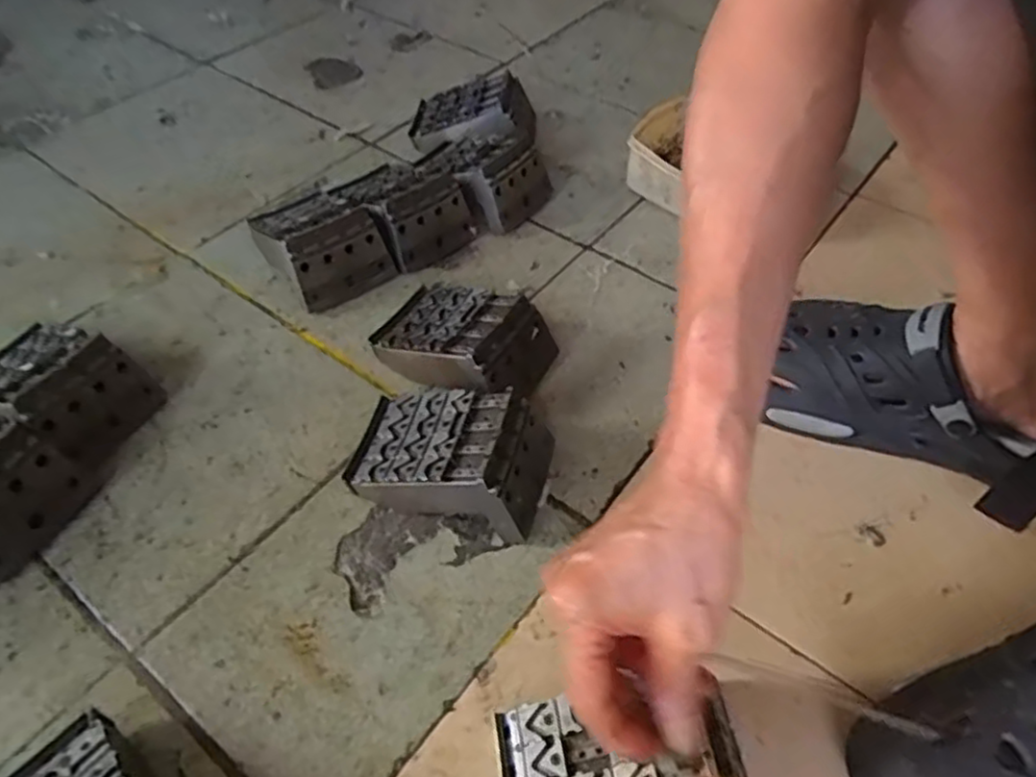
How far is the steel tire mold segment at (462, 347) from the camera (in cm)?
57.2
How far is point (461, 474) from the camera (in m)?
0.470
